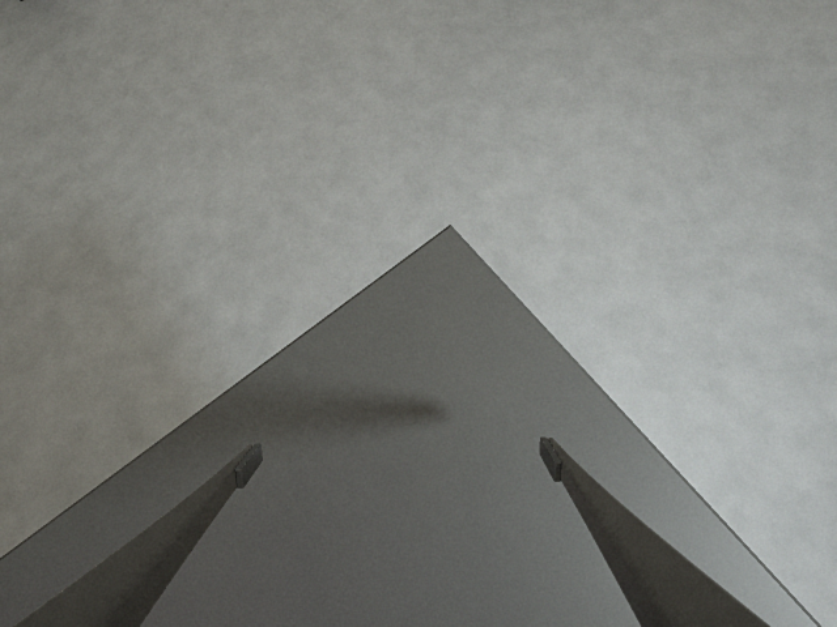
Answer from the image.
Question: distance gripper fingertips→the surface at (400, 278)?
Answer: Looks like 89 millimeters.

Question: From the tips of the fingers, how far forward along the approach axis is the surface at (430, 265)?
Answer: About 71 millimeters along the axis.

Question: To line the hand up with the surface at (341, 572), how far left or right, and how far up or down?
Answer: Correction is 26 millimeters left and 61 millimeters down.

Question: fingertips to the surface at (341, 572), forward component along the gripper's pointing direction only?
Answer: Approximately 8 millimeters.

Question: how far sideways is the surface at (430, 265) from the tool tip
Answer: Estimate: 13 millimeters right.

